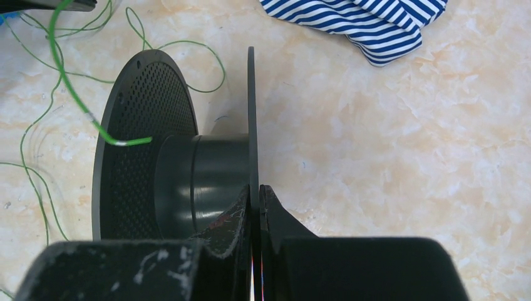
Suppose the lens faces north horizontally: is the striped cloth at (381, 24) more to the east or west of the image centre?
east
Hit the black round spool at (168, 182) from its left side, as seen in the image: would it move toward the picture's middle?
yes
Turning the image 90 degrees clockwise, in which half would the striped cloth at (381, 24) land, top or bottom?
bottom
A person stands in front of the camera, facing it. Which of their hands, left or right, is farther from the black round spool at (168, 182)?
left
